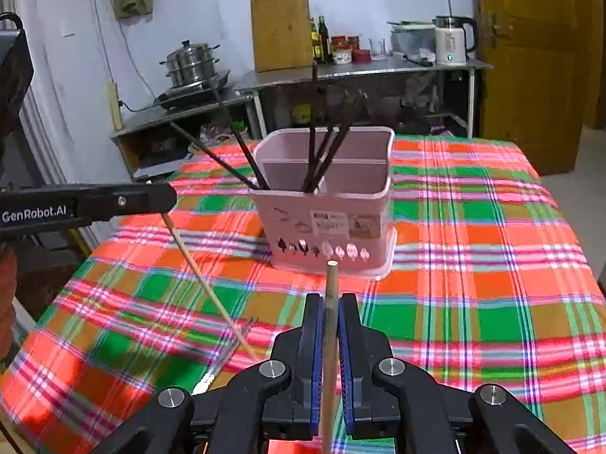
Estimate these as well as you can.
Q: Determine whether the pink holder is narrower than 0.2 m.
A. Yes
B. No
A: A
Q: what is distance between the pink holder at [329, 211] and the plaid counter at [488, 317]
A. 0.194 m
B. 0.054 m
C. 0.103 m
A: A
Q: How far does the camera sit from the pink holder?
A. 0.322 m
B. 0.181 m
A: A
